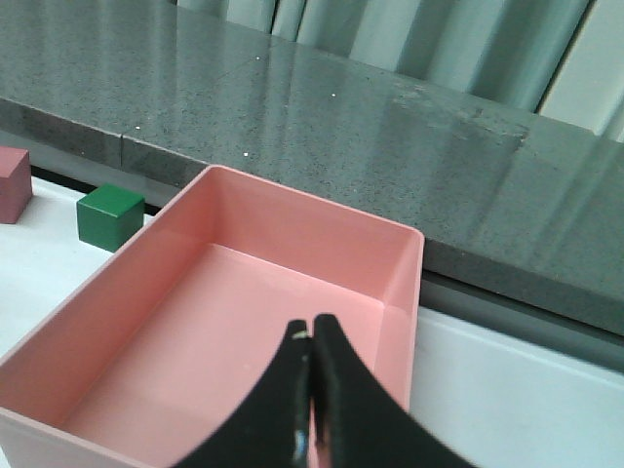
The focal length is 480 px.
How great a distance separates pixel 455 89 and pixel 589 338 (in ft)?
2.308

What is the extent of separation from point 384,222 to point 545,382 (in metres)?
0.235

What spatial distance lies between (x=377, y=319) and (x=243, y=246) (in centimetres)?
17.2

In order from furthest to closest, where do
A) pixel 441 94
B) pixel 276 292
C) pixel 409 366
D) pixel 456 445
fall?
pixel 441 94 > pixel 276 292 > pixel 456 445 > pixel 409 366

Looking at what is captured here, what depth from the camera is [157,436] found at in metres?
0.353

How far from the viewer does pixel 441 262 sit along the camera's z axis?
0.509m

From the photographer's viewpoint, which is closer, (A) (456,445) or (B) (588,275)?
(A) (456,445)

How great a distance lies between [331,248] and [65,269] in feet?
0.887

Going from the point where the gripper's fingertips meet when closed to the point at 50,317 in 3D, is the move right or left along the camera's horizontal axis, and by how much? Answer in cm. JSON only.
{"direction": "left", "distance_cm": 17.0}

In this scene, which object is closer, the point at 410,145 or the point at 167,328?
the point at 167,328

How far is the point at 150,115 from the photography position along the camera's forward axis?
592 millimetres

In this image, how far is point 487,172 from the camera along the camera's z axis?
2.258 feet

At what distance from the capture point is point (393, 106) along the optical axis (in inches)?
33.22

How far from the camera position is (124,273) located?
14.91 inches

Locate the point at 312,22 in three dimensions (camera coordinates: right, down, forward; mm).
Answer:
(-7, -448, 1071)

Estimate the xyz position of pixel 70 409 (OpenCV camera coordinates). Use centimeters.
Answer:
(-17.9, 13.6, 35.1)

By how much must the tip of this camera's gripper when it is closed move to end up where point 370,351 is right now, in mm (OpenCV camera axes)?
(52, 93, 351)

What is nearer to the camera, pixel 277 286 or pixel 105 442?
pixel 105 442

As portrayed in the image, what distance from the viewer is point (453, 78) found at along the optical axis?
3.514 feet

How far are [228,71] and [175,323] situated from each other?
1.634ft

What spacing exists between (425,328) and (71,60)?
1.973 ft

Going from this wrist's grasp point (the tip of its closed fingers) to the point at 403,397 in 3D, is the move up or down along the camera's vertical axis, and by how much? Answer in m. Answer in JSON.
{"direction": "down", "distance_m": 0.083}

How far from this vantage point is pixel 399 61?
42.60 inches

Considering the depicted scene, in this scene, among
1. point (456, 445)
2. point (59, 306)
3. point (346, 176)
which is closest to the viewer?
point (59, 306)

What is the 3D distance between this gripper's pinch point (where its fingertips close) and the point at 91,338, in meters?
0.296

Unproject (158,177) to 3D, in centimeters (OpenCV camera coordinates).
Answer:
(-18.0, -5.3, 54.8)

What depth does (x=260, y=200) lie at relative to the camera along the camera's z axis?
1.668 feet
